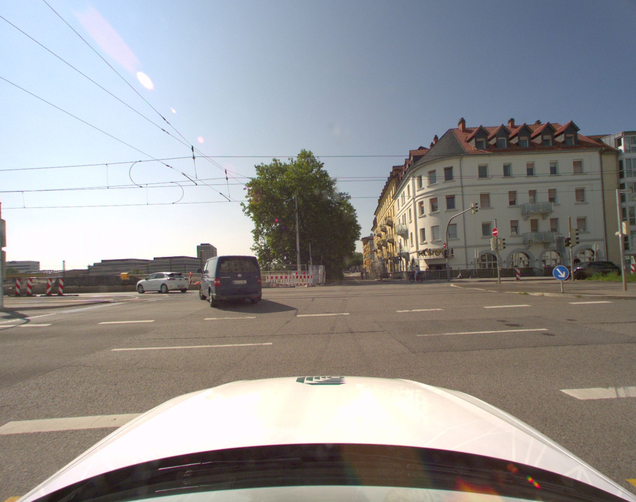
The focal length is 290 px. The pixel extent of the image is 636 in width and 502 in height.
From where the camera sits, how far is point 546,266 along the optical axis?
99.1 ft

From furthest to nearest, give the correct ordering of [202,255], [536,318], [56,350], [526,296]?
[202,255]
[526,296]
[536,318]
[56,350]

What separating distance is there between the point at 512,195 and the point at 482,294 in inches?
1134

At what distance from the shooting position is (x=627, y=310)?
8.26 metres

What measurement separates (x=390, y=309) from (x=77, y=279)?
38610mm

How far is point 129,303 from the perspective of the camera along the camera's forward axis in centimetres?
1276

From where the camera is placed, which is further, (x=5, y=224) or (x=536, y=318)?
(x=5, y=224)

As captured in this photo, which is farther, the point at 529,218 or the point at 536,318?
the point at 529,218

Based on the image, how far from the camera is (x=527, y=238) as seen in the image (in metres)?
34.3

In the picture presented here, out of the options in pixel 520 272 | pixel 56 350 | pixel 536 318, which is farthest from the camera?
pixel 520 272

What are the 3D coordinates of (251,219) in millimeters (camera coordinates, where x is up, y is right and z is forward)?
(3769, -8127, 36235)

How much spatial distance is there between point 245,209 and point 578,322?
32940 millimetres

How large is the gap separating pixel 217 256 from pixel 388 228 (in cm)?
5814

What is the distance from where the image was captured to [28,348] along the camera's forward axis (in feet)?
19.1

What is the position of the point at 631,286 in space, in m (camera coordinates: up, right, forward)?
(-1.67, 14.71, 13.87)

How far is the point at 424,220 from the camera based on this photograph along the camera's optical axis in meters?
37.6

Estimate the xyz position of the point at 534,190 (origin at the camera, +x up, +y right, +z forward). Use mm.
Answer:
(6961, 25402, 35173)

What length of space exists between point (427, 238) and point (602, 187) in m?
20.6

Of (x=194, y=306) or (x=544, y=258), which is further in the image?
(x=544, y=258)

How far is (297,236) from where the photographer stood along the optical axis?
34.7 meters

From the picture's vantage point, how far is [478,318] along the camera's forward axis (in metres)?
7.62

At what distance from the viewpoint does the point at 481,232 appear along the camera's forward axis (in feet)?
113

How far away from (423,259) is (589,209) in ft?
63.6
